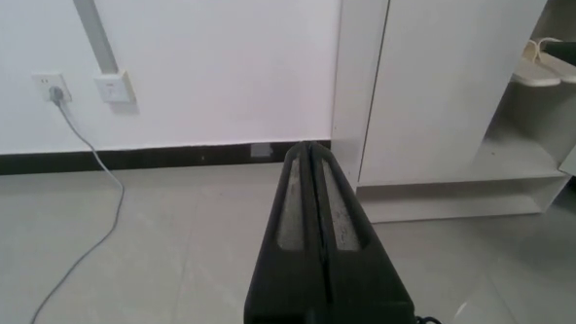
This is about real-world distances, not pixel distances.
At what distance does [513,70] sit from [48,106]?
0.892m

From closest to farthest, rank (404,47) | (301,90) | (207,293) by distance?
(404,47)
(207,293)
(301,90)

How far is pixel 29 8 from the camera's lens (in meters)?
0.584

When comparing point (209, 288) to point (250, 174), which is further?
point (250, 174)

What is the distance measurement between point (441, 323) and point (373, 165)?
28.5 cm

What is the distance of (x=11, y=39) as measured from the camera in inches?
24.11

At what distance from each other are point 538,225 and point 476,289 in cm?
24.3

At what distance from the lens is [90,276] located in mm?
589

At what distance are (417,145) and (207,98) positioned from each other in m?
0.447

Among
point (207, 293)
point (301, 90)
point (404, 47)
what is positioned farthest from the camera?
point (301, 90)

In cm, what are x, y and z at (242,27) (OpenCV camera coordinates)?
(-9.1, -26.4, 63.0)

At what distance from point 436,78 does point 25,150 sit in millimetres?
905

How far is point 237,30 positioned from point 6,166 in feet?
2.225

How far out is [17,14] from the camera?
1.929 ft

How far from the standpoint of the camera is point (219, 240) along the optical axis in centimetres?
64.9

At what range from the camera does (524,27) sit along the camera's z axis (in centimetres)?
43.5

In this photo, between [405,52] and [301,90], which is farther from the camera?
[301,90]

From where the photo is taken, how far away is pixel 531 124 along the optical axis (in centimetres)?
69.3

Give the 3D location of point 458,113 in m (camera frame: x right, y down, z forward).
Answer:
(0.270, -0.077, 0.512)

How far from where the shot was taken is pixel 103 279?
1.920ft

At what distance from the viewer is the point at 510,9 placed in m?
0.419

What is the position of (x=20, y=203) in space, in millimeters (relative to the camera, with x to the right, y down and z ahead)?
(-625, 98, 727)

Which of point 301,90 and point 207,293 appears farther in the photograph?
point 301,90
